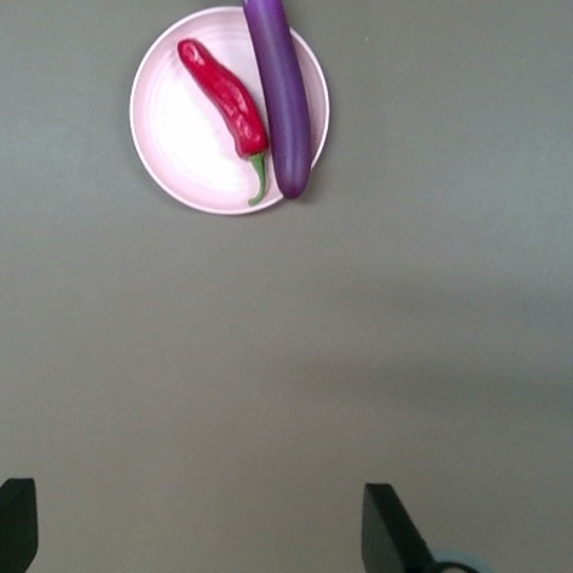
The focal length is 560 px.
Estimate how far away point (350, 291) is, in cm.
59.4
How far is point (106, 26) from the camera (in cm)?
56.3
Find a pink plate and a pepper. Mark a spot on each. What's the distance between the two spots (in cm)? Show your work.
Pink plate: at (184, 142), depth ≈ 57.2 cm
Pepper: at (219, 83), depth ≈ 53.2 cm
Gap in the image plane ≈ 5.9 cm
Depth gap = 57.2 − 53.2 = 4.0 cm
Distance = √(gap in the image plane² + depth gap²) = √(5.9² + 4.0²) = 7.1 cm
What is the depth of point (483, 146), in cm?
56.8
